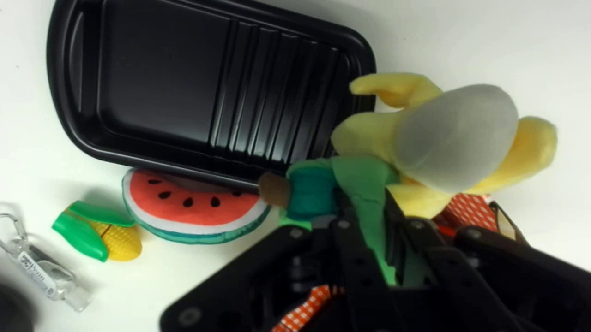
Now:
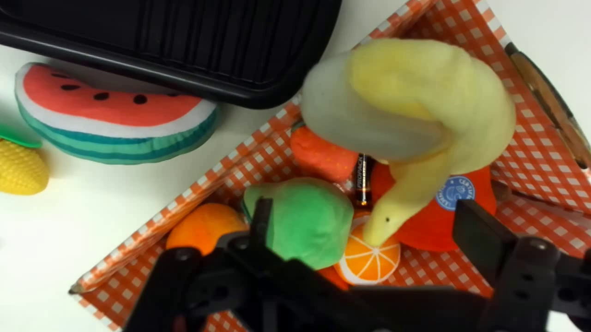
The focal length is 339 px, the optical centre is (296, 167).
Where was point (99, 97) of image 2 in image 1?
[187, 204]
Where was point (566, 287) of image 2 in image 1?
on the gripper
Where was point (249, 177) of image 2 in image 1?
hidden
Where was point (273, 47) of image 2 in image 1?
[312, 151]
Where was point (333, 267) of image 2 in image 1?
hidden
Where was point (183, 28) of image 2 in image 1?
[243, 139]
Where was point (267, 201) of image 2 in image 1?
on the gripper
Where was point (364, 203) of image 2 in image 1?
hidden
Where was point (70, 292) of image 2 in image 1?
out of view
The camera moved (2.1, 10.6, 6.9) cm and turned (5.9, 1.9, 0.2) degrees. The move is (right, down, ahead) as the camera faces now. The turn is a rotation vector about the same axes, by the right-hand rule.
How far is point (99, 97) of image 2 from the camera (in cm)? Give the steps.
In image 1: (187, 204)
Lens distortion: small
Corrected for the turn = (187, 204) rotated by (-5.9, -1.9, -0.2) degrees = (173, 241)
Disparity in y = 241 - 97 = 144 px
Pixels from centre = 241 - 167 = 74 px
Depth = (focal length · move down - pixels from centre · move ahead) / disparity = (339 · 10.6 - 74 · 6.9) / 144 = (3593.4 - 510.6) / 144 = 3082.8 / 144 = 21.4 cm
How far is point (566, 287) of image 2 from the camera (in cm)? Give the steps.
In image 1: it moves with the camera, so can't triangulate
Depth by eye ≈ 11.2 cm
